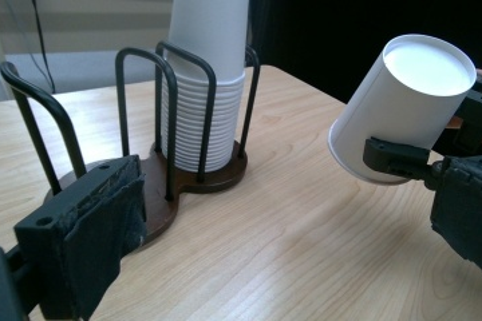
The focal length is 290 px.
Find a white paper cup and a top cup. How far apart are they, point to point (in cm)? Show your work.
White paper cup: pixel (418, 80), depth ≈ 17.5 cm
Top cup: pixel (208, 26), depth ≈ 22.0 cm
Difference across the image ≈ 14.6 cm
Depth difference = 22.0 − 17.5 = 4.5 cm
Total distance = √(difference across the image² + depth difference²) = √(14.6² + 4.5²) = 15.3 cm
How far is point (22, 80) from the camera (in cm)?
15.0
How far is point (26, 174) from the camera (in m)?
0.268
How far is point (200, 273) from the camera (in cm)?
22.2
